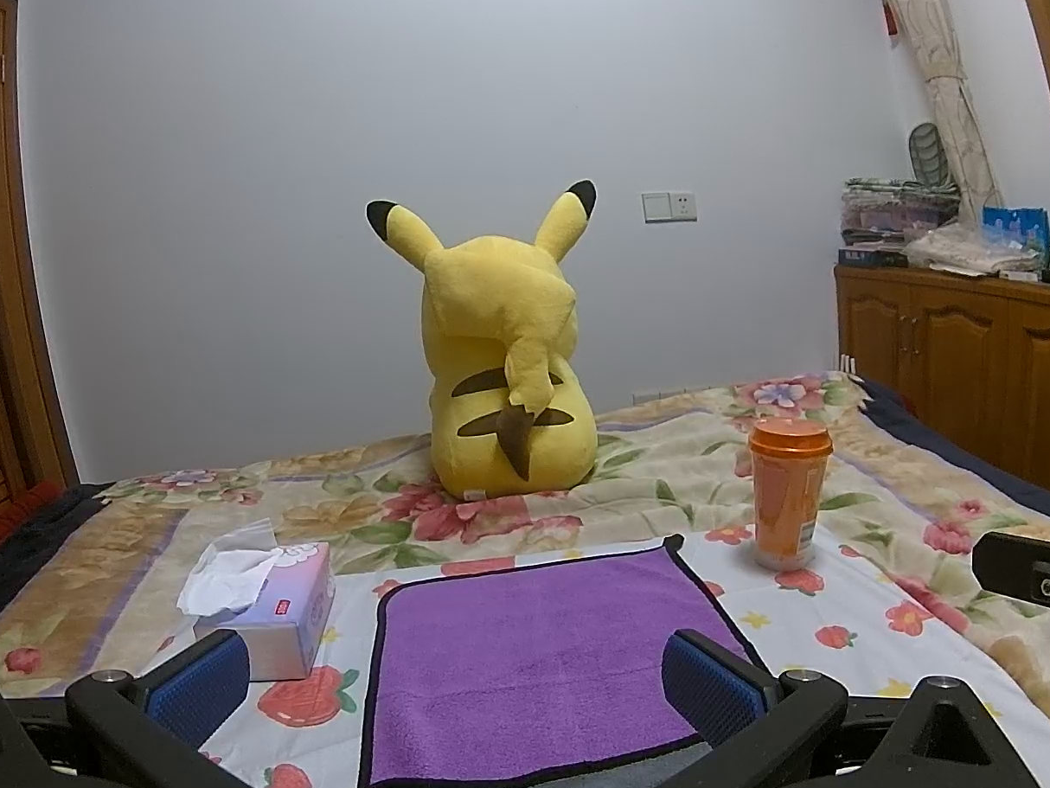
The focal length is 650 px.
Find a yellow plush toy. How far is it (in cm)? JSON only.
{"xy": [499, 326], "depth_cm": 81.1}
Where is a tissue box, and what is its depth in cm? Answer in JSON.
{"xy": [283, 627], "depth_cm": 48.8}
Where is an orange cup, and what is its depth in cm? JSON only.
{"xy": [792, 451], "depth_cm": 52.3}
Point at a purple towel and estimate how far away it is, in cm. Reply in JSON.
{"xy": [504, 674], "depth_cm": 47.7}
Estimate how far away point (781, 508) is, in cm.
55.1
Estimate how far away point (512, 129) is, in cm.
166.6
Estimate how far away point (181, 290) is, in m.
1.76
